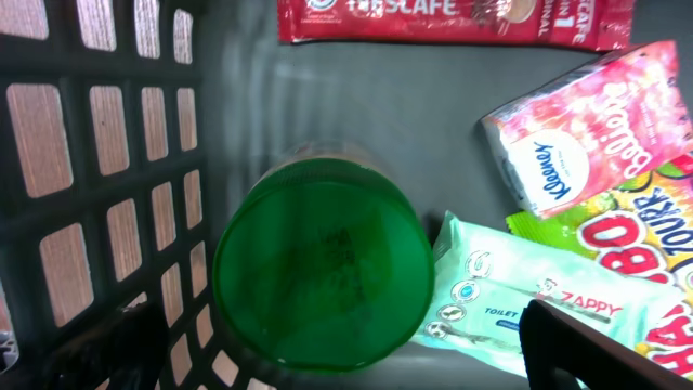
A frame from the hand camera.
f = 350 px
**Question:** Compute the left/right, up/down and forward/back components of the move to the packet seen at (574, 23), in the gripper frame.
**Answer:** Right 0.100 metres, up 0.073 metres, forward 0.100 metres

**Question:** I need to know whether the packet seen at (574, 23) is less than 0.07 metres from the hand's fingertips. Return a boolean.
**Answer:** False

